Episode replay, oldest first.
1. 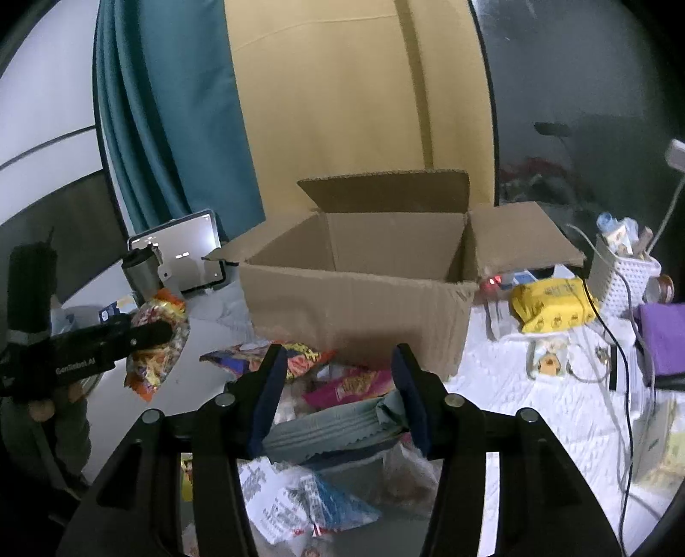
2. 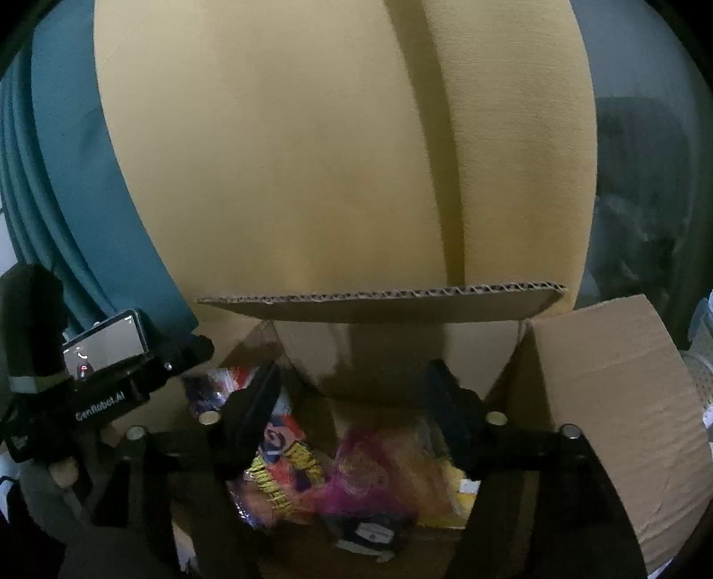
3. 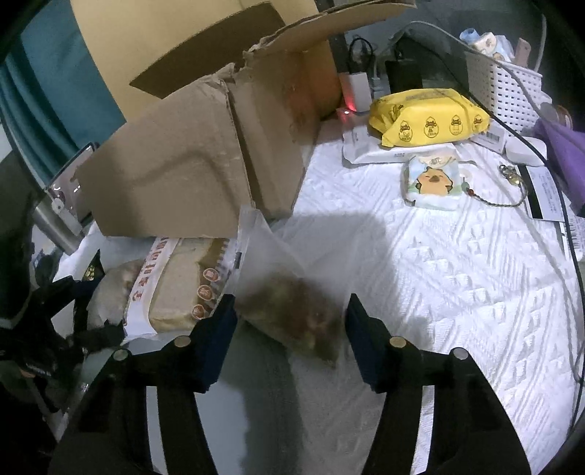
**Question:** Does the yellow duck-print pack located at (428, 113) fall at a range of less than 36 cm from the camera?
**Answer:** Yes.

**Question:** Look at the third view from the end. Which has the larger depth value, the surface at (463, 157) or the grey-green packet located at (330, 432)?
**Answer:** surface at (463, 157)

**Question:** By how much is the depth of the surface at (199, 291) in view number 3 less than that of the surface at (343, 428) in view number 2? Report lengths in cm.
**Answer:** 16.0

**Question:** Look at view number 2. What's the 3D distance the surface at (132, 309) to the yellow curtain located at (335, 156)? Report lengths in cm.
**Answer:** 40.3

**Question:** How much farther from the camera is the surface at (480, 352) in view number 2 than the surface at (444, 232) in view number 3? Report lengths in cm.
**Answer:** 9.4

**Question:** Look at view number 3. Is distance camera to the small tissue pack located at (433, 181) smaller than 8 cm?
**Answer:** No.

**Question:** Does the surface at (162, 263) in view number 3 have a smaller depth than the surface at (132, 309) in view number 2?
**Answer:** Yes.

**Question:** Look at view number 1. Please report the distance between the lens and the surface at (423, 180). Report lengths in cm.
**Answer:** 33.3

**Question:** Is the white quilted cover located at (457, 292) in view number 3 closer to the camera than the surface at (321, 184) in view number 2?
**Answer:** Yes.

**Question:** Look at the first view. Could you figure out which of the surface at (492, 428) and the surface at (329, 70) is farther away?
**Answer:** surface at (329, 70)

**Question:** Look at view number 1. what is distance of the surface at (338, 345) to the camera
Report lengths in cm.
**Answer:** 27.7

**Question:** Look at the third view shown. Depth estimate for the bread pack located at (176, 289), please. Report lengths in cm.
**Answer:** 13.9

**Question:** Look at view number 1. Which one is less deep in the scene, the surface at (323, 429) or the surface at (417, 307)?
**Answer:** surface at (323, 429)

